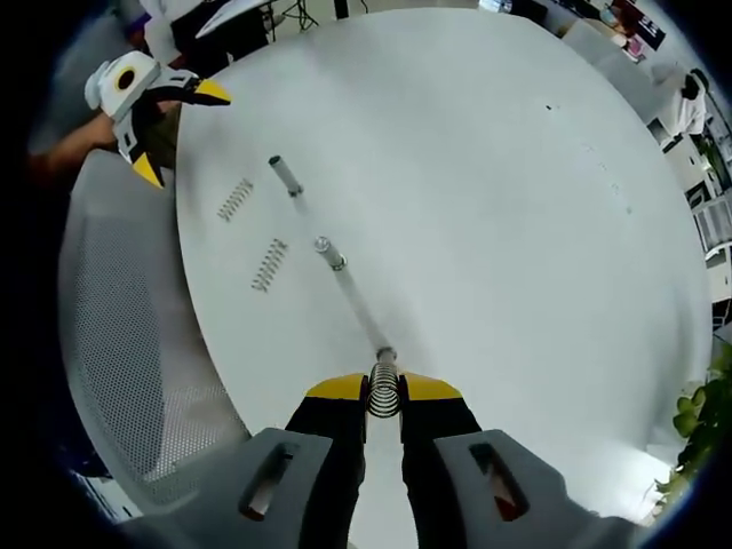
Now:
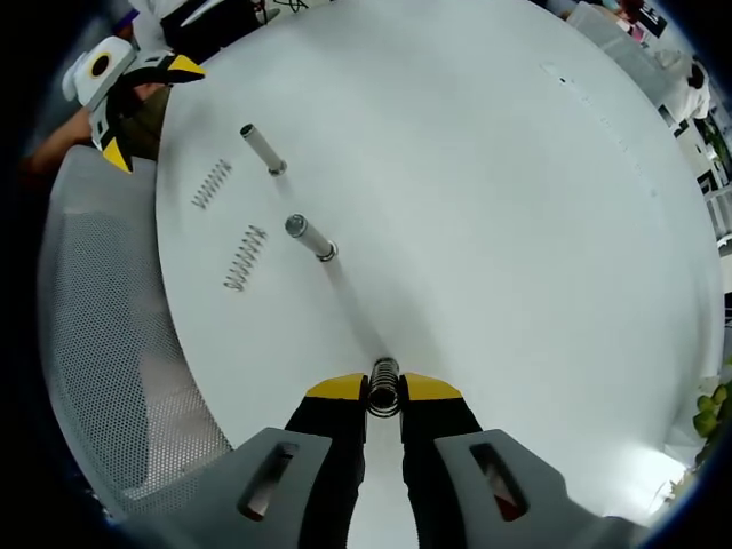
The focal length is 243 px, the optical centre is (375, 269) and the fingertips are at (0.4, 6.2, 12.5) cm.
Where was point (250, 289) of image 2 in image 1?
[274, 292]
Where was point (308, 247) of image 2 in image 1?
[325, 259]
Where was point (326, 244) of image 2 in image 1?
[338, 256]
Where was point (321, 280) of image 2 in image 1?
[334, 288]
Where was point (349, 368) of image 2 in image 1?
[352, 369]
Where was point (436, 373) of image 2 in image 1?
[435, 373]
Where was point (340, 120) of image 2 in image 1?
[348, 149]
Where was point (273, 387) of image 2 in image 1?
[291, 377]
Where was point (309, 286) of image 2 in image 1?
[323, 293]
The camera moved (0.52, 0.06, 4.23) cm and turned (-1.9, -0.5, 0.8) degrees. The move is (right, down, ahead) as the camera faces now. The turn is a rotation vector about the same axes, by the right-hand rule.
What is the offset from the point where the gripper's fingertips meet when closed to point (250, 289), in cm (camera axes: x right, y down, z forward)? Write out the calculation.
Match in image 1: (274, 292)
Lens distortion: too large to triangulate
Depth by eye ≈ 17.2 cm
Right of the camera ≈ -9.7 cm
Down from the camera ≈ 1.5 cm
From the fingertips = (right, down, depth) − fingertips = (-9.7, 1.5, 17.2) − (0.4, 6.2, 12.5) = (-10.1, -4.7, 4.7) cm
Would the fingertips close on that exact spot? no
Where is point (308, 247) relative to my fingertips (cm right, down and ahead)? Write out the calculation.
Match in image 1: (325, 259)
Lens distortion: too large to triangulate
Depth by eye ≈ 14.1 cm
Right of the camera = (x − centre x) × depth / focal length = (308 − 375) × 14.1 / 243 = -3.9 cm
Down from the camera = (y − centre y) × depth / focal length = (247 − 269) × 14.1 / 243 = -1.3 cm
From the fingertips = (right, down, depth) − fingertips = (-3.9, -1.3, 14.1) − (0.4, 6.2, 12.5) = (-4.3, -7.5, 1.6) cm
Would the fingertips close on that exact spot? no
